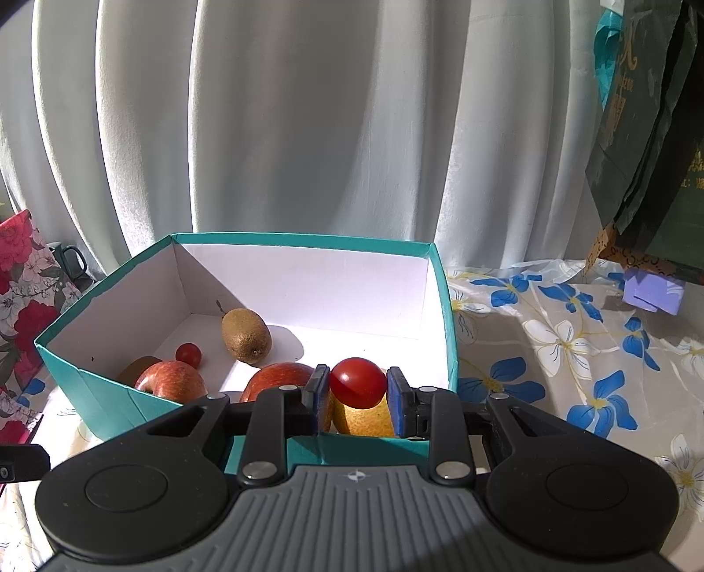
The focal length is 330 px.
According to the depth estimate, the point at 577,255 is 0.486 m from the camera.
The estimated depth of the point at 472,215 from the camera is 0.434 m.
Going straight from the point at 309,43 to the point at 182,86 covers 0.170 m.
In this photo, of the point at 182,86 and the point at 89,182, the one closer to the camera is the point at 182,86.
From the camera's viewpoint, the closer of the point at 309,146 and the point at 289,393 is the point at 289,393.
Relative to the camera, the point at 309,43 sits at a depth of 0.305 m.
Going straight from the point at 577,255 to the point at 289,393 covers 0.577 m.
